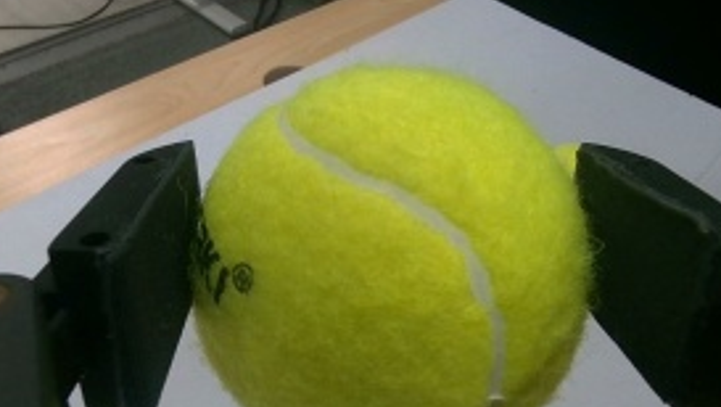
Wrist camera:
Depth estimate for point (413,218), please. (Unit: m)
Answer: It's about 0.081m away.
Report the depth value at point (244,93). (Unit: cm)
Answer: About 51.0cm.
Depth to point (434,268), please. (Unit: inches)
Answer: That's 3.1in.
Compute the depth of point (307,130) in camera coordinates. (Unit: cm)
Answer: 9.0cm or so.
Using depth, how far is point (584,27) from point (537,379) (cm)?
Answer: About 124.0cm, straight-line.
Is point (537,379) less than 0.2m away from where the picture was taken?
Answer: Yes.
